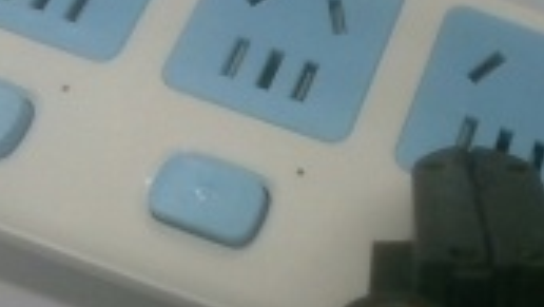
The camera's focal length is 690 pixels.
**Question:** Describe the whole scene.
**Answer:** A white power strip with blue socket faces fills most of the slightly blurry view, tilted at an angle. Blue rounded buttons sit below the sockets, each with a small dark dot nearby. A dark object, likely part of the gripper, covers the lower right corner.

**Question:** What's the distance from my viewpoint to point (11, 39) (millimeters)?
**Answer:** 126

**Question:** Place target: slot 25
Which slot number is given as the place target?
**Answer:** Slot 25

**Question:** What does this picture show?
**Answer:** It shows a close-up of a white power strip with blue socket panels and blue buttons, with a dark gripper-like part at the lower right.

